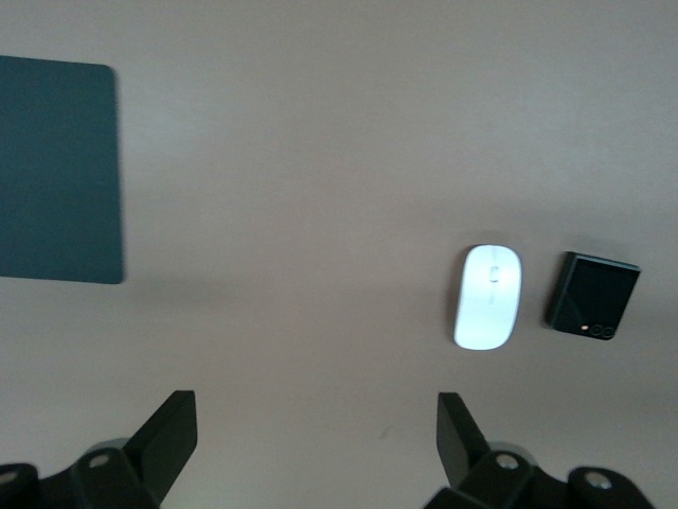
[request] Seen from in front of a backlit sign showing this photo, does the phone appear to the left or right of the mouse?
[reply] Right.
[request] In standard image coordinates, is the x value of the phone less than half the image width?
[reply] No.
